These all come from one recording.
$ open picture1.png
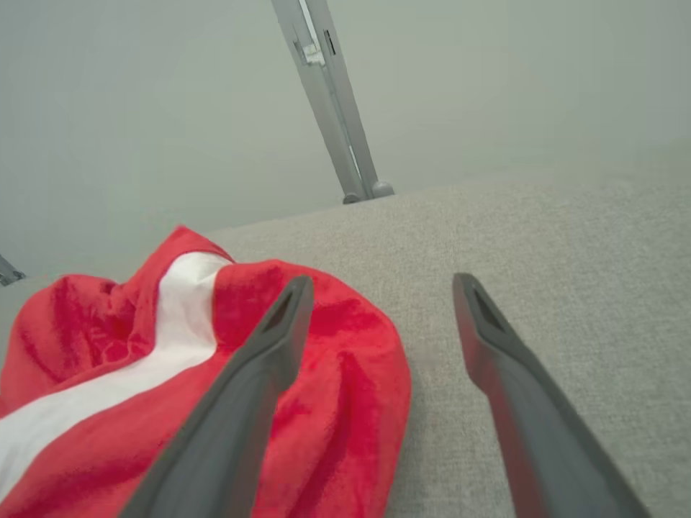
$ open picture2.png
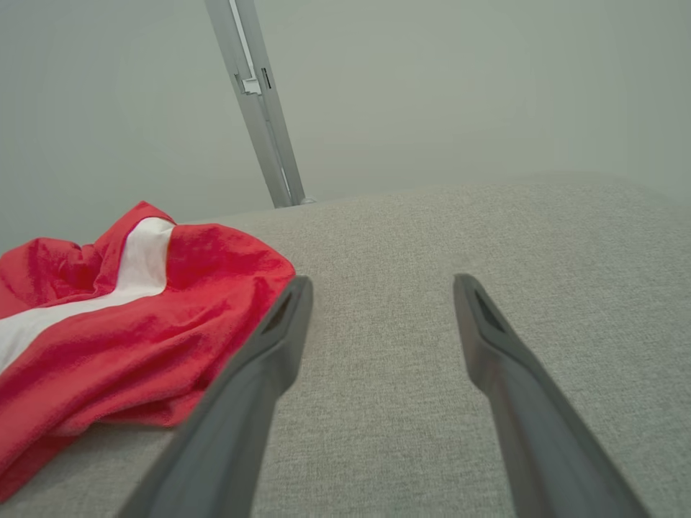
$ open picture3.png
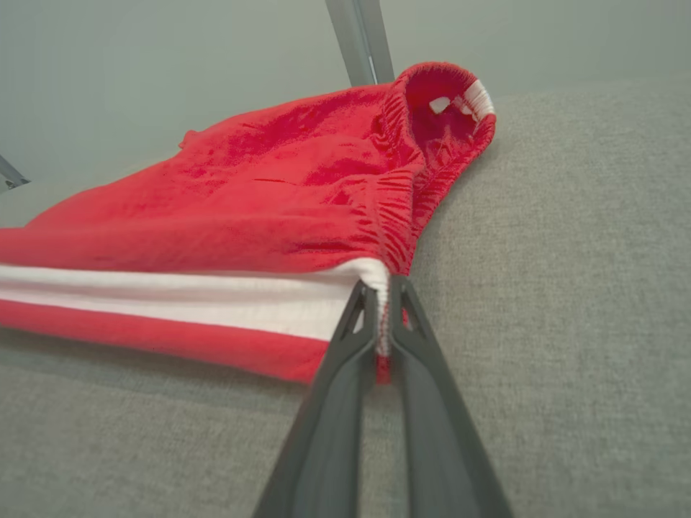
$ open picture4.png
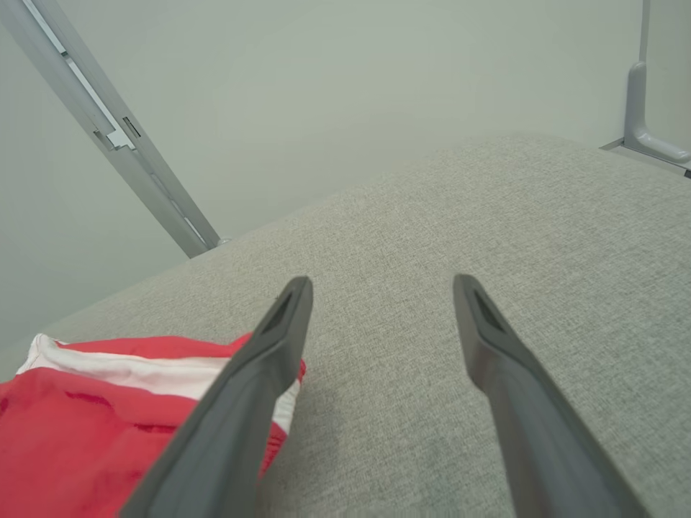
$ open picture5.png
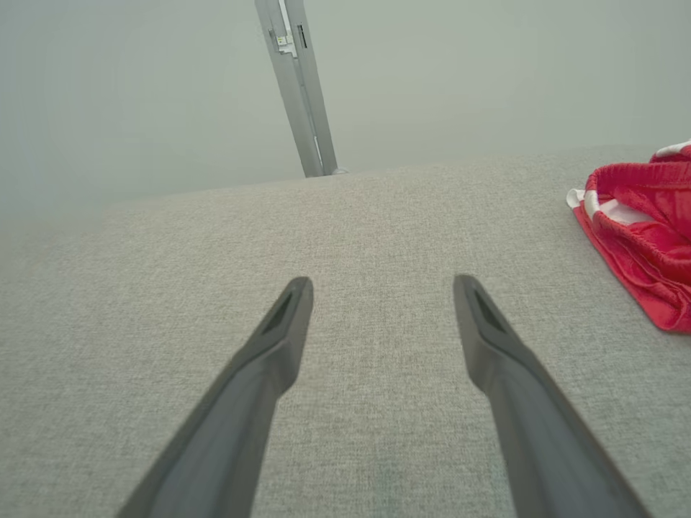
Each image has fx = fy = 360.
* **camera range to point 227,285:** 10.5 in.
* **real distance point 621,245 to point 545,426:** 8.8 in.
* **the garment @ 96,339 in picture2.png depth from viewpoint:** 8.4 in.
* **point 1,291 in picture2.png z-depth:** 10.4 in.
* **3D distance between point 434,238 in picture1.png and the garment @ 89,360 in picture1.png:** 9.3 in.
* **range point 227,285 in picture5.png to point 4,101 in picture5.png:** 30.6 in.
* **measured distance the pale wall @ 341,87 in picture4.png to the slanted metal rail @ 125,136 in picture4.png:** 13.8 in.
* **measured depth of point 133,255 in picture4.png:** 26.0 in.
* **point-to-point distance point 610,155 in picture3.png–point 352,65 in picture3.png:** 17.4 in.
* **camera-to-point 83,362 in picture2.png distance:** 8.3 in.
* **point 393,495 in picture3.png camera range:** 4.3 in.
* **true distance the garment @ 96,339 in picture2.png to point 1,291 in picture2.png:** 4.7 in.
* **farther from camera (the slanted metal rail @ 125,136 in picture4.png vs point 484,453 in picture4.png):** The slanted metal rail @ 125,136 in picture4.png.
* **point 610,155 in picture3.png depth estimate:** 6.9 in.
